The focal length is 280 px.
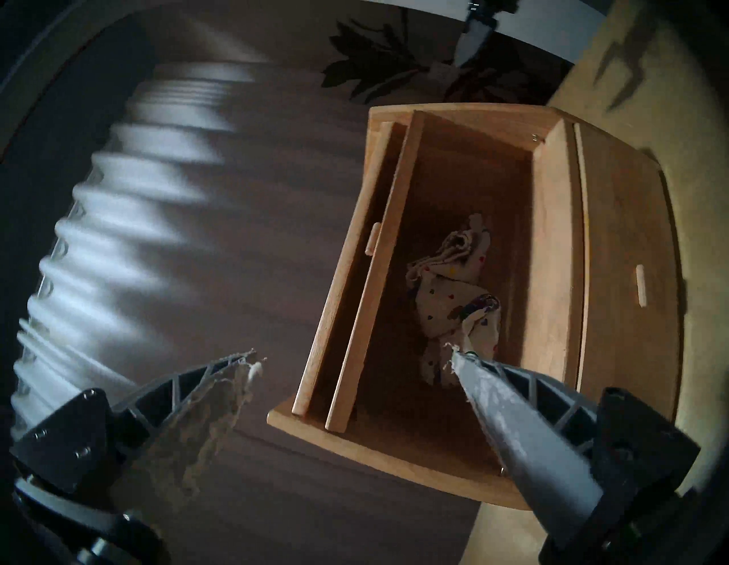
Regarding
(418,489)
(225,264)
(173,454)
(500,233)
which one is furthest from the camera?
(225,264)

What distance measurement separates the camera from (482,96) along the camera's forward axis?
1114mm

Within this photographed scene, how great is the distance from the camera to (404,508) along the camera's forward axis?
3.016 feet

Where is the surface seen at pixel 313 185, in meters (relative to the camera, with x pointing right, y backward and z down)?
(-0.217, -1.267, -0.444)

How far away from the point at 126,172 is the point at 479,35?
5.925ft

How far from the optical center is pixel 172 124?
55.36 inches

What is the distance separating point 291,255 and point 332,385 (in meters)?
0.968

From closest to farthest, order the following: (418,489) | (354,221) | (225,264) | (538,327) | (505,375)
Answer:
(505,375), (538,327), (354,221), (418,489), (225,264)

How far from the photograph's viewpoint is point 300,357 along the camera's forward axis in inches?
42.38

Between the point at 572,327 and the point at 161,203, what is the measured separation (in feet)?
5.361

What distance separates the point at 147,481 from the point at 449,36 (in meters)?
1.805

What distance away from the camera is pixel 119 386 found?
101.2 centimetres

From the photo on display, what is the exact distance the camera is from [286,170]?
4.254 feet

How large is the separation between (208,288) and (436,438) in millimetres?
1133

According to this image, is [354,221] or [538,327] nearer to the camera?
[538,327]

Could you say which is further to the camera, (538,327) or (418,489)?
(418,489)

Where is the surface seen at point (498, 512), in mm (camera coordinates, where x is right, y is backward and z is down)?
(249, -419, 416)

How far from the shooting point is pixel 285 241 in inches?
47.30

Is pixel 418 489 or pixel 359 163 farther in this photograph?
pixel 359 163

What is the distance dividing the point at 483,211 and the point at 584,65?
457 millimetres

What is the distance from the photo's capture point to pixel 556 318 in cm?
22.7

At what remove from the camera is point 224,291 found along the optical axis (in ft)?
3.771

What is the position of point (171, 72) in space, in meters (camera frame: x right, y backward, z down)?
(-1.300, -1.561, -1.433)
